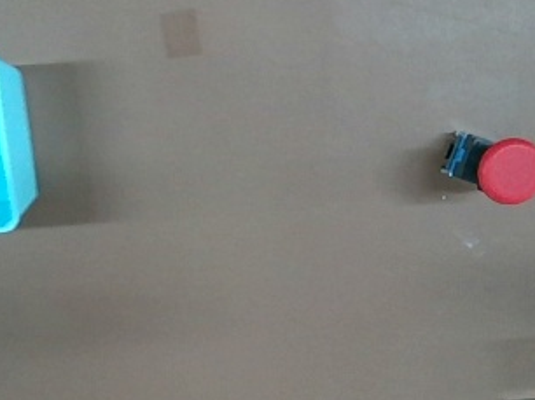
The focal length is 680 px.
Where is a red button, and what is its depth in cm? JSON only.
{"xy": [511, 168], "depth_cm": 38.5}
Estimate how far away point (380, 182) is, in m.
0.46
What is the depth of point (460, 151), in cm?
43.4
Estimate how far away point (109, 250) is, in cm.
47.8
